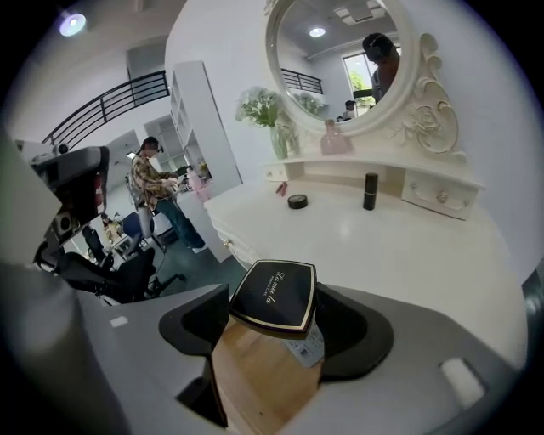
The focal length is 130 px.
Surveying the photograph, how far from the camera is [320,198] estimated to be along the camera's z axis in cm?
32.5

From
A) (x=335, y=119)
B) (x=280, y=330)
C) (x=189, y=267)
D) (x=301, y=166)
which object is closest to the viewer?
(x=280, y=330)

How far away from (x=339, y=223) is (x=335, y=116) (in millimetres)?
378

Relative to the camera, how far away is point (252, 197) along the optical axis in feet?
1.52

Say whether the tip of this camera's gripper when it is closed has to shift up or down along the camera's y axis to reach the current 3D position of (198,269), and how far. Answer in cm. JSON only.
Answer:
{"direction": "down", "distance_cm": 52.7}

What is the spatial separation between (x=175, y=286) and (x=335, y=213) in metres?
1.75

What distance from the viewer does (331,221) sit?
0.24 m

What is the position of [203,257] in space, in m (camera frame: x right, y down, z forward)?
(-0.894, 0.471, 1.504)

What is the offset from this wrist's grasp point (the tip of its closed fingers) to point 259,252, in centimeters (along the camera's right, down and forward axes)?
(-1.7, 0.5, 11.8)

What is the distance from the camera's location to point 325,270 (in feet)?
0.52

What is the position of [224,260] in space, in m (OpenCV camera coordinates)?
(-0.543, 0.451, 1.364)

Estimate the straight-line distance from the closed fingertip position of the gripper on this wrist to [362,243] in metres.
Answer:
0.16

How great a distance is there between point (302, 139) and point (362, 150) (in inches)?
9.56

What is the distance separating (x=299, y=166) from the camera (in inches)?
20.13

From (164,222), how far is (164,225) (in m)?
0.07

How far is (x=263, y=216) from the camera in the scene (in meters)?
0.33

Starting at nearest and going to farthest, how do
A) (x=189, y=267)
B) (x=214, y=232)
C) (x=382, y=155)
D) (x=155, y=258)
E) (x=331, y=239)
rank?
(x=331, y=239) < (x=382, y=155) < (x=214, y=232) < (x=189, y=267) < (x=155, y=258)

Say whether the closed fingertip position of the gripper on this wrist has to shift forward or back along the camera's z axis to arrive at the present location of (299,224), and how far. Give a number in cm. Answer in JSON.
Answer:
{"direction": "forward", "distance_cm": 15.2}

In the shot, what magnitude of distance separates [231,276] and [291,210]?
1.11 metres

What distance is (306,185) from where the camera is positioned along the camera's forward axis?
0.42 metres

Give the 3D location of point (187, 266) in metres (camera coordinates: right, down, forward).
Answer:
(-1.103, 0.592, 1.426)

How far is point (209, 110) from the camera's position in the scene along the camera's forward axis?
806mm

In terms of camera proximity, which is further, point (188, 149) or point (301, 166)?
point (188, 149)

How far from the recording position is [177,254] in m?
1.70

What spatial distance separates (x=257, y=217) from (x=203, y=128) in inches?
41.08

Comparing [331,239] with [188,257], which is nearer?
[331,239]

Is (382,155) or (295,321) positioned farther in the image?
(382,155)
